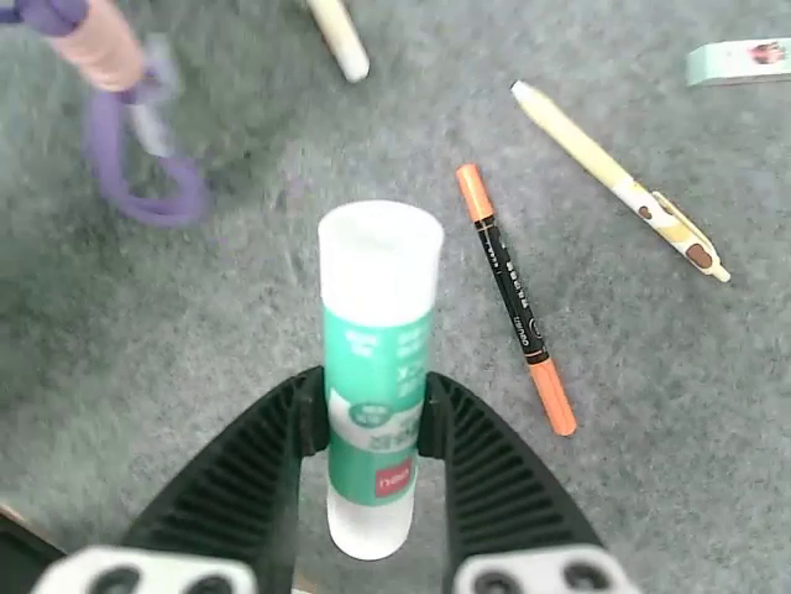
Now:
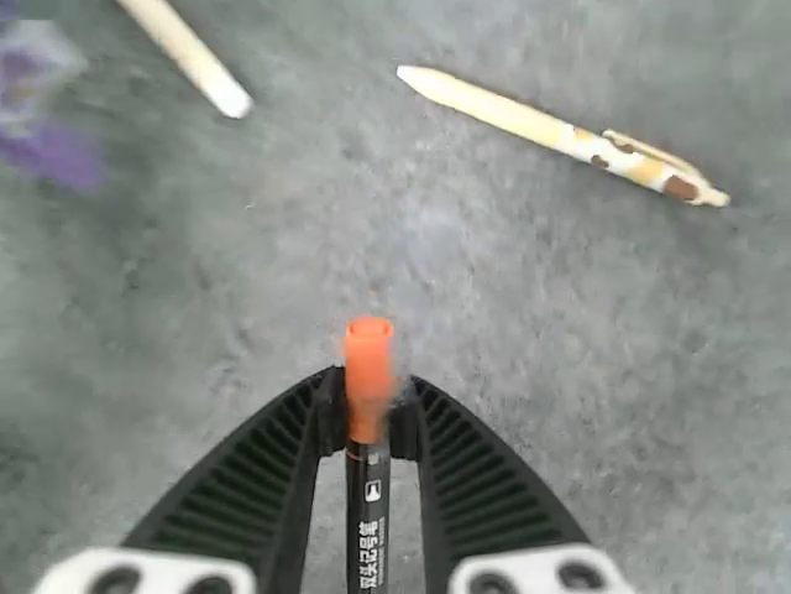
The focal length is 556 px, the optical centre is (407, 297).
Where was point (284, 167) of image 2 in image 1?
[390, 128]
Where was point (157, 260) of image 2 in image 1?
[247, 168]
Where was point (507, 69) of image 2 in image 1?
[593, 116]
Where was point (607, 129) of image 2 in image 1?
[655, 190]
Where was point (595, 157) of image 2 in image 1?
[642, 208]
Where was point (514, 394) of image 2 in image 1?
[516, 391]
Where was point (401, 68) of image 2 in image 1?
[517, 83]
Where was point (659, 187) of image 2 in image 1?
[683, 250]
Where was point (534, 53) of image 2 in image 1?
[617, 111]
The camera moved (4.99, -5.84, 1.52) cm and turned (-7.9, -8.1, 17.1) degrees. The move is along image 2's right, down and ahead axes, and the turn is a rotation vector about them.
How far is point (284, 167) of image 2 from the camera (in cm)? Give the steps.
Same point in image 1: (390, 128)
Lens distortion: small
With the camera's turn undone = (390, 128) rotated by (7.9, 8.1, -17.1) degrees = (405, 43)
Disparity in y = 43 − 167 = -124 px
Pixels from centre = 43 − 297 = -254 px
Depth = (focal length × move down − pixels from centre × move ahead) ÷ disparity = (556 × (-5.84) − (-254) × 1.52) ÷ (-124) = (-3247.04 − (-386.08)) ÷ (-124) = -2860.96 ÷ (-124) = 23.1 cm
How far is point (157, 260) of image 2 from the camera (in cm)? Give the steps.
Same point in image 1: (247, 168)
Lens distortion: small
With the camera's turn undone = (247, 168) rotated by (7.9, 8.1, -17.1) degrees = (282, 133)
Disparity in y = 133 − 260 = -127 px
Pixels from centre = 133 − 297 = -164 px
Depth = (focal length × move down − pixels from centre × move ahead) ÷ disparity = (556 × (-5.84) − (-164) × 1.52) ÷ (-127) = (-3247.04 − (-249.28)) ÷ (-127) = -2997.76 ÷ (-127) = 23.6 cm
